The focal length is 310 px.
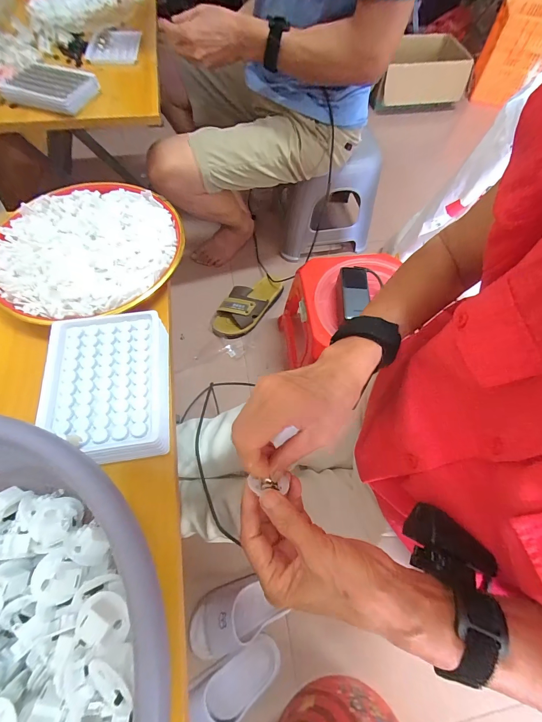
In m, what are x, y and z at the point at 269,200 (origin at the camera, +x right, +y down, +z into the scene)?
(-0.005, -0.619, 1.180)

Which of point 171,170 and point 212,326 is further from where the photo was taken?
point 212,326

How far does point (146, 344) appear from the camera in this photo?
0.295m

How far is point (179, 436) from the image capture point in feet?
1.657

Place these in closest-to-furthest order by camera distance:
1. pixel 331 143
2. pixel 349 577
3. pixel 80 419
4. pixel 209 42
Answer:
pixel 349 577, pixel 80 419, pixel 209 42, pixel 331 143

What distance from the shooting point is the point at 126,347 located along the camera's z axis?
0.291 metres

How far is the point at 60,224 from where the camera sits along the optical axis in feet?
1.182

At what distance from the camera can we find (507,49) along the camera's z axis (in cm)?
138.0

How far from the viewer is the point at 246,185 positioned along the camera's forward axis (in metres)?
0.708

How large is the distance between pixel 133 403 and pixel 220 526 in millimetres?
309

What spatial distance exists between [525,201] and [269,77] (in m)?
0.693

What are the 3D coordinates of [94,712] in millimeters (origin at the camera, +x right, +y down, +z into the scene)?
(-100, 198, 173)

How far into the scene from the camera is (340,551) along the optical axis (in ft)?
0.683

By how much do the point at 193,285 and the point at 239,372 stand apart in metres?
0.343

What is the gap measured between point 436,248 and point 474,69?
6.398 ft

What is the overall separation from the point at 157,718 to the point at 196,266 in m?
1.031

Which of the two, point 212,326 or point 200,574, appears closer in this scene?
point 200,574

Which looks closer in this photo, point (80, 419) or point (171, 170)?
point (80, 419)

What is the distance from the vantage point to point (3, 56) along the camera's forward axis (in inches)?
21.13

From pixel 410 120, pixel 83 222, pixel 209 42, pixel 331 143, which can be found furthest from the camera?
pixel 410 120

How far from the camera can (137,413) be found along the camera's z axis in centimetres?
26.2

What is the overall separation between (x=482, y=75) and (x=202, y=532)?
2183 millimetres

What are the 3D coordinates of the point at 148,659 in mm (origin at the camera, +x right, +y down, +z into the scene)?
(-56, 136, 140)
